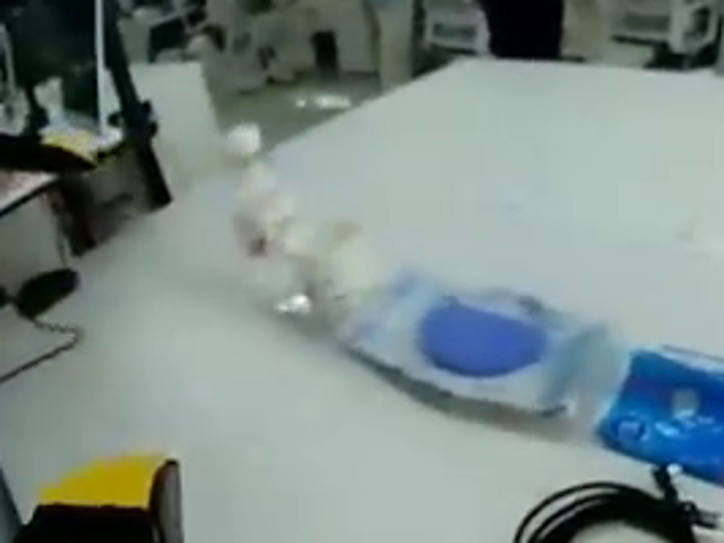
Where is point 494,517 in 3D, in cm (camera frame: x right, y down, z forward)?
(7.4, 15.2, 32.2)

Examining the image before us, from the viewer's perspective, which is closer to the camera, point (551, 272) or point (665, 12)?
point (551, 272)

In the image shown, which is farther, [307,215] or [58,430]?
[307,215]

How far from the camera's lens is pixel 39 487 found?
420mm

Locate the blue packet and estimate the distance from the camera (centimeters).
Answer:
(703,405), 32.3 centimeters

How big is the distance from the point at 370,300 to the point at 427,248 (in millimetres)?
122

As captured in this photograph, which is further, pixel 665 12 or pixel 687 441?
pixel 665 12

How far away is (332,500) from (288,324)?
21.4 centimetres

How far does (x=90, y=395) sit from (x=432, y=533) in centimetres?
36.4

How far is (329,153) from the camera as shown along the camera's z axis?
36.22 inches

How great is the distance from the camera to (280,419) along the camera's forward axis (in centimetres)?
44.0

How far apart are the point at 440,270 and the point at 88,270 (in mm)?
508

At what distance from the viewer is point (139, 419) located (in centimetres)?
47.5

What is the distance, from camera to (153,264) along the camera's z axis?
722 mm

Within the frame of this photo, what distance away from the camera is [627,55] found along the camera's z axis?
2614 millimetres

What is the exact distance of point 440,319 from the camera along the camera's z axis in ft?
1.573

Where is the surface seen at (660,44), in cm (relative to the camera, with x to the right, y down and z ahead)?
(145.1, -111.8, 240.7)

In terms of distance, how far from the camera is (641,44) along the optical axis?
2511 millimetres
